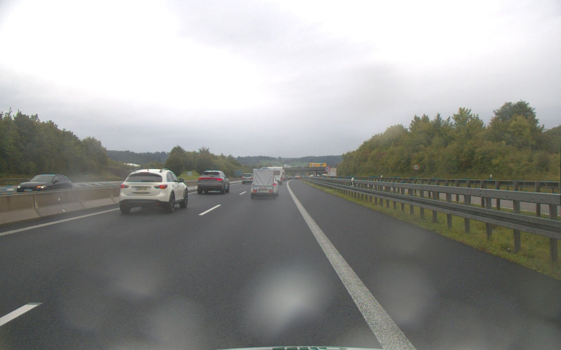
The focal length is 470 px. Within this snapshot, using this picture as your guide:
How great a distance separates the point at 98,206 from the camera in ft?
65.5

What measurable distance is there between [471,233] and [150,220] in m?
9.58

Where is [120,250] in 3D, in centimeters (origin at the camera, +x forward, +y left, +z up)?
(942, 329, -148)

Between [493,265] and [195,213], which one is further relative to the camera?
[195,213]

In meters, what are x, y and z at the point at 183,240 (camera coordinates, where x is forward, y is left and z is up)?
(10.90, 2.34, -1.51)

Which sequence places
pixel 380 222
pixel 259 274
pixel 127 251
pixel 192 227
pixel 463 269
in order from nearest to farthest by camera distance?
pixel 259 274 < pixel 463 269 < pixel 127 251 < pixel 192 227 < pixel 380 222

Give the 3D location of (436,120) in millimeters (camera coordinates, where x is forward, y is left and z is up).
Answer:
(79550, -25614, 8257)

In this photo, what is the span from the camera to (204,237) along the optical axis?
36.7 ft

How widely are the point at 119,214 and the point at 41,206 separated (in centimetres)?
251

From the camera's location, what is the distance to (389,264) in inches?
315

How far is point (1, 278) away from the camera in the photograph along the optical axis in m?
6.74

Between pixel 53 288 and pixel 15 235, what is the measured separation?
6116 mm

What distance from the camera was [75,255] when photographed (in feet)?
28.2

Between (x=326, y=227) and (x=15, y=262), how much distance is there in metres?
7.87

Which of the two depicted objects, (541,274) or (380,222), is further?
(380,222)

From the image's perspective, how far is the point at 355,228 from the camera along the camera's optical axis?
13.2m

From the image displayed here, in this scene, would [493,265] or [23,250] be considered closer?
[493,265]

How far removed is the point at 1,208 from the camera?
526 inches

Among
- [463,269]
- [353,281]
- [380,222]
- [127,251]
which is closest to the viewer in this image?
[353,281]

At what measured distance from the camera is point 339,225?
46.1 feet

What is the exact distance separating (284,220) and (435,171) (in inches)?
2181

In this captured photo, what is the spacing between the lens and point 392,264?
794cm

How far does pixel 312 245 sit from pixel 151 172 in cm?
933
